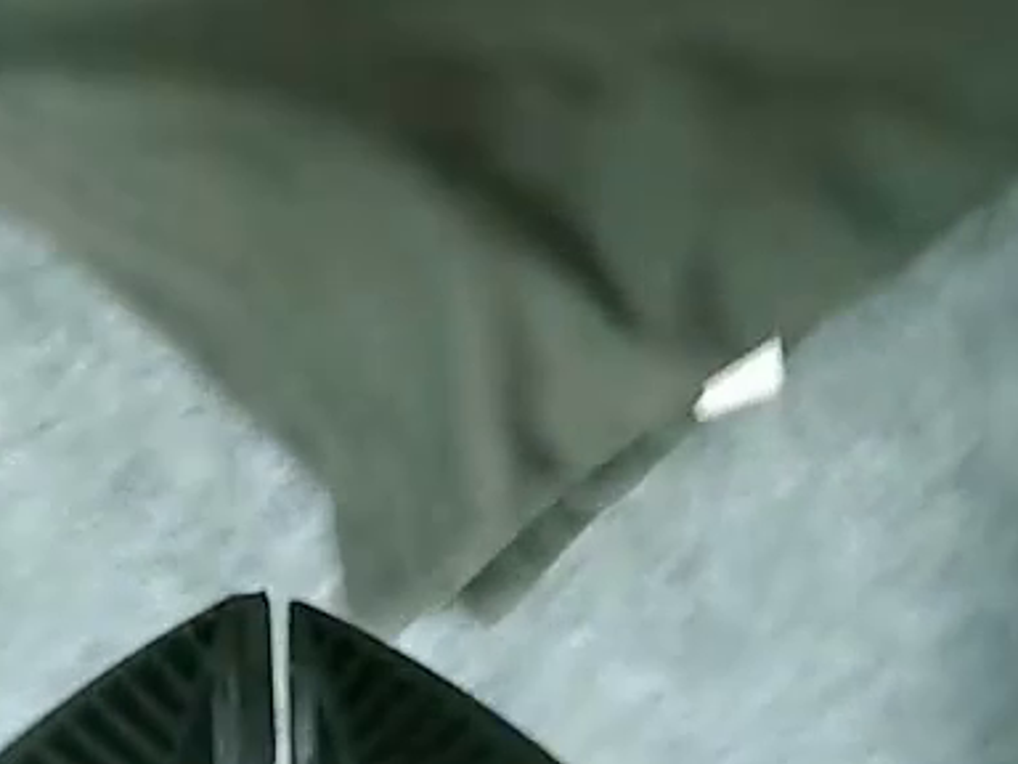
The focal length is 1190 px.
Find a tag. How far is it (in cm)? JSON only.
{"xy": [738, 383], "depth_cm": 21.1}
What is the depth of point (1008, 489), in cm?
21.1
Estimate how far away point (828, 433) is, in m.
0.212
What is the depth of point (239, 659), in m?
0.124
